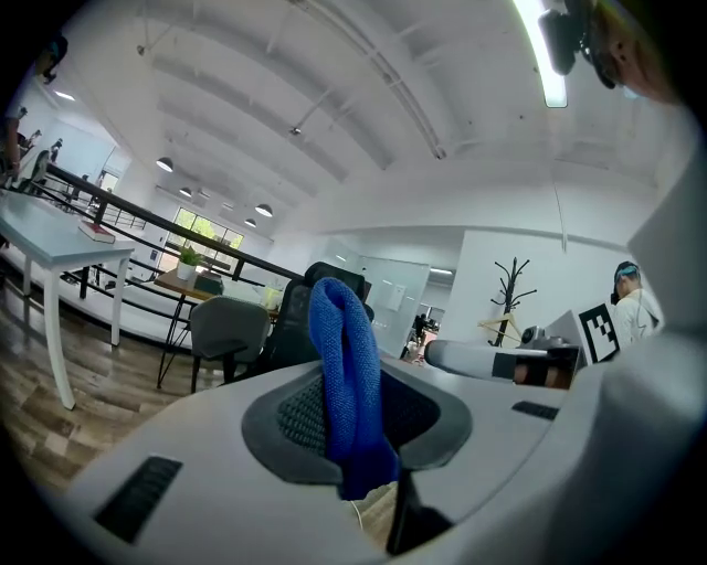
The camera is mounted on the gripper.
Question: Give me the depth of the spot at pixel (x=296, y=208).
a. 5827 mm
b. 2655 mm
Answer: a

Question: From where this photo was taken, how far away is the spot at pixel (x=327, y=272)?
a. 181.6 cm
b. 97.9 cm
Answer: b

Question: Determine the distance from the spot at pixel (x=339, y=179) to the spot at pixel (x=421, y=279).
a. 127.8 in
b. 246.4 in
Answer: a

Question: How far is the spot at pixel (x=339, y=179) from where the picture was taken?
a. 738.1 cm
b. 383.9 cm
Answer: b

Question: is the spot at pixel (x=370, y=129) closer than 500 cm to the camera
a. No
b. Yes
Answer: b

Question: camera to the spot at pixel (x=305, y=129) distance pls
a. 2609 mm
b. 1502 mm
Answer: a

